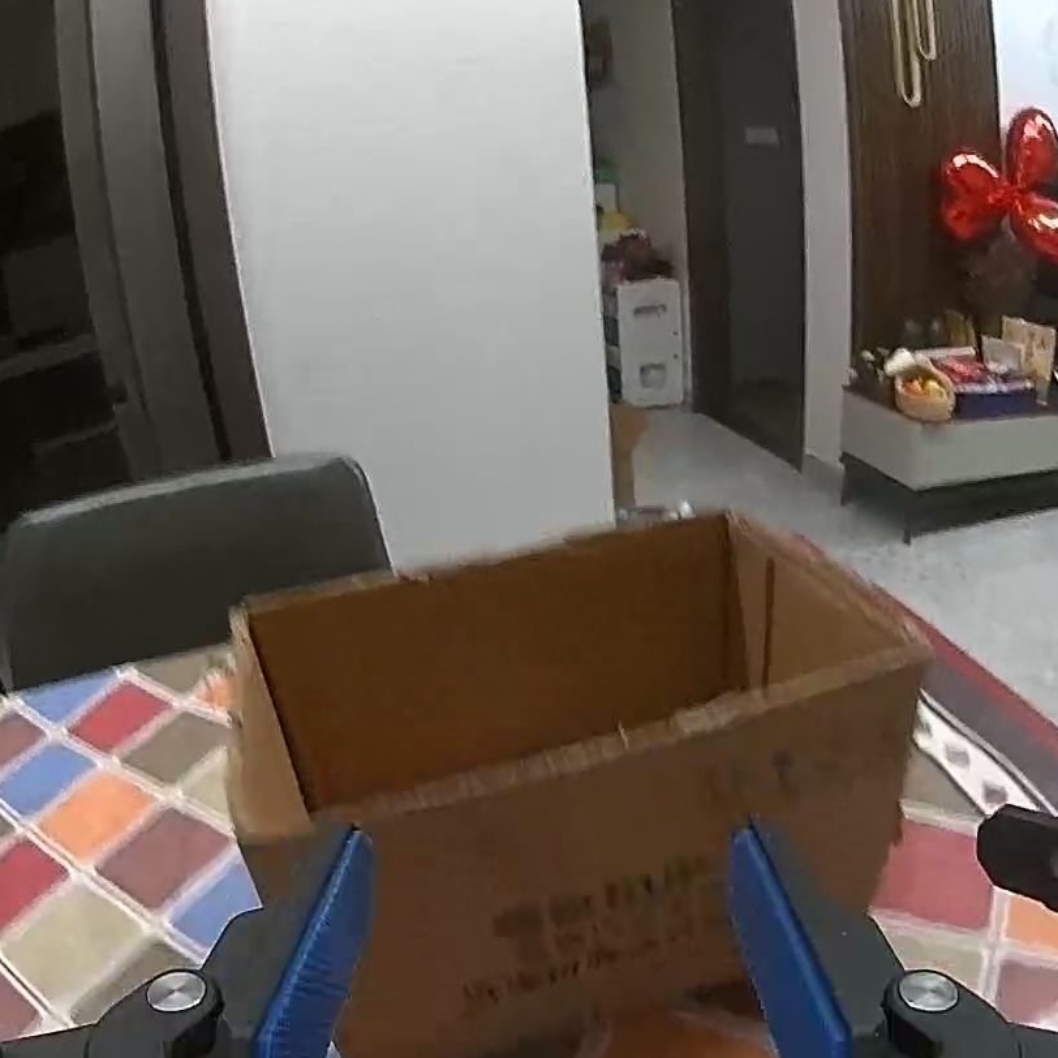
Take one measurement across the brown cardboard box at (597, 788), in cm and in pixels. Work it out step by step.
True size ≈ 19.6 cm
Opposite edges: (526, 552), (661, 1001)
Size in pixels = √((661 - 526)² + (1001 - 552)²) = 469 px
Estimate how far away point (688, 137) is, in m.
2.848
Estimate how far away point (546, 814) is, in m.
0.222
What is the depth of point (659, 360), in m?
3.446
